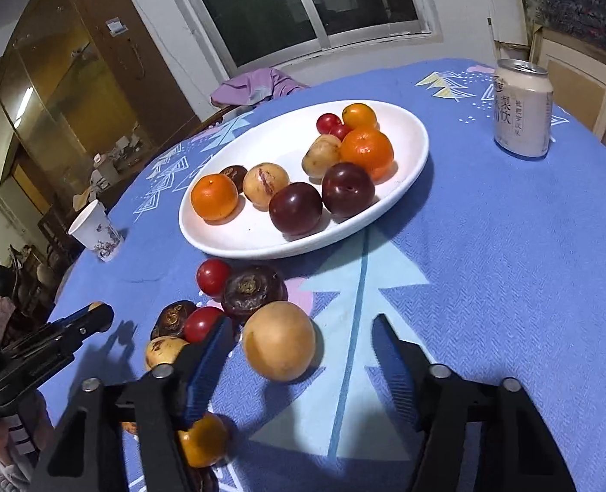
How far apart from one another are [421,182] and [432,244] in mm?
70

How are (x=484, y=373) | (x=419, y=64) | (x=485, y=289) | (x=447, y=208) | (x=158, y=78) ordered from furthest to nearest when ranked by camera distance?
(x=158, y=78)
(x=419, y=64)
(x=447, y=208)
(x=485, y=289)
(x=484, y=373)

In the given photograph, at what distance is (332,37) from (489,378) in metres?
1.483

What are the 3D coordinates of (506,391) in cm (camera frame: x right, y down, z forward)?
(6.4, 4.5, 5.5)

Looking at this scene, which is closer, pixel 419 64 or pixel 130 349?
pixel 130 349

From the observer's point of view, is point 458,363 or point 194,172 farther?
point 194,172

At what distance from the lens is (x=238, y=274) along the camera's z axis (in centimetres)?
18.2

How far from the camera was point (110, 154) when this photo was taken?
4.298 ft

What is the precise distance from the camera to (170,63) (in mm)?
1075

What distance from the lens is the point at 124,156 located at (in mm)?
1301

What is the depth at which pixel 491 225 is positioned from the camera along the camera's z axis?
0.157 m

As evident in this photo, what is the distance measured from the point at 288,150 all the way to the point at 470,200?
224mm

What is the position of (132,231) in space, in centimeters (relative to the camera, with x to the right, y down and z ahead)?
(-28.5, -2.6, 37.7)

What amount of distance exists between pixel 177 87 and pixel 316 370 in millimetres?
1580

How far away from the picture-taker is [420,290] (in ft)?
0.492

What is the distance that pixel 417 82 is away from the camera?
0.359m

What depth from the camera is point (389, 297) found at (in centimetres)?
15.5

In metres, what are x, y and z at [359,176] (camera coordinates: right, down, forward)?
(0.039, -0.048, 0.175)

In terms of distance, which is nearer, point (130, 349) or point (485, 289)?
point (485, 289)

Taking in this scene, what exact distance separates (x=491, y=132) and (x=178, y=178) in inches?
19.43

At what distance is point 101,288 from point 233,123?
41.4 centimetres

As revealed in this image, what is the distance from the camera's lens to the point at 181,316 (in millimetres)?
178

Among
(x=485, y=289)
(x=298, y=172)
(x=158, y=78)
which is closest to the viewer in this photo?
(x=485, y=289)
